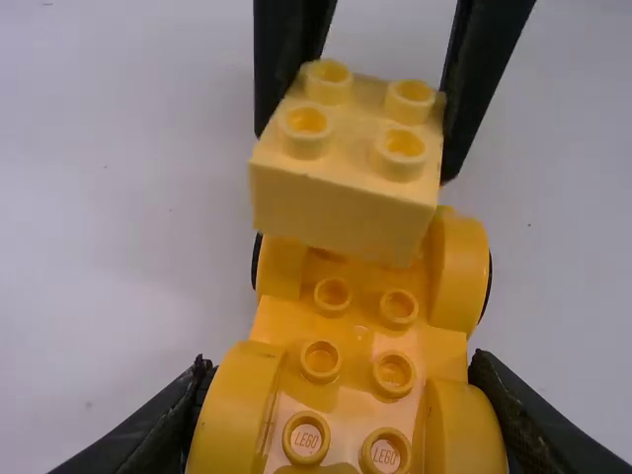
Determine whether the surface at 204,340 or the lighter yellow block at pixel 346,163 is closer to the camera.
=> the lighter yellow block at pixel 346,163
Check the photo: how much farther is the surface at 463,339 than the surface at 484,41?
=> 23 mm
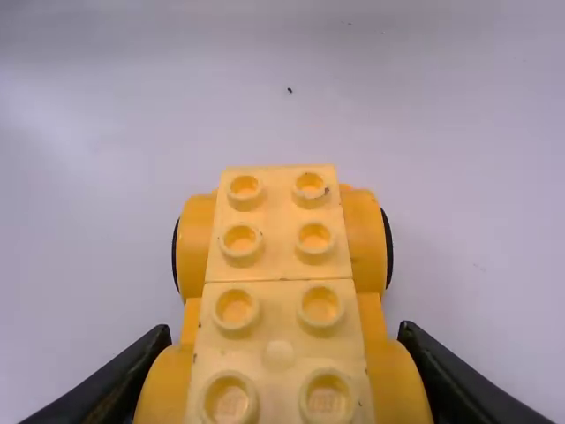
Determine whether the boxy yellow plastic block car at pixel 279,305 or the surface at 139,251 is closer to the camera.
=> the boxy yellow plastic block car at pixel 279,305
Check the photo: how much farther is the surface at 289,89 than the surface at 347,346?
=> 129 mm
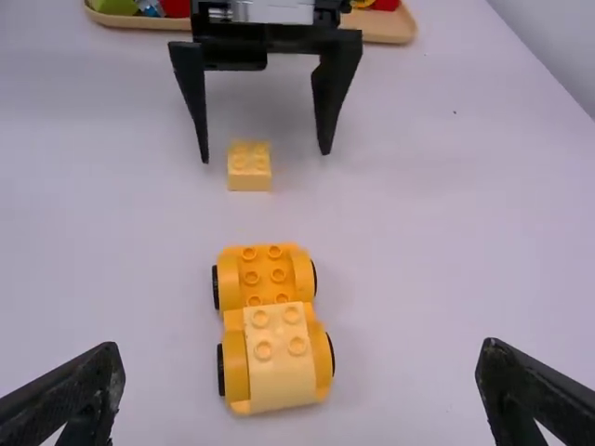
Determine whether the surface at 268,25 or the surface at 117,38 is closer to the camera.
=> the surface at 268,25
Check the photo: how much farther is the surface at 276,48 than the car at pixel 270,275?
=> 33 mm
